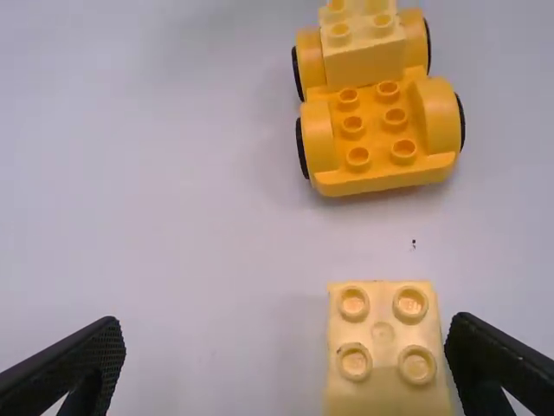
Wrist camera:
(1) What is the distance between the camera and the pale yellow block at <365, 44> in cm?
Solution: 13.0 centimetres
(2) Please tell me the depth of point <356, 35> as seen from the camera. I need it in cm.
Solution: 13.3 centimetres
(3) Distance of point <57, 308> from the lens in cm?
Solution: 14.9 centimetres
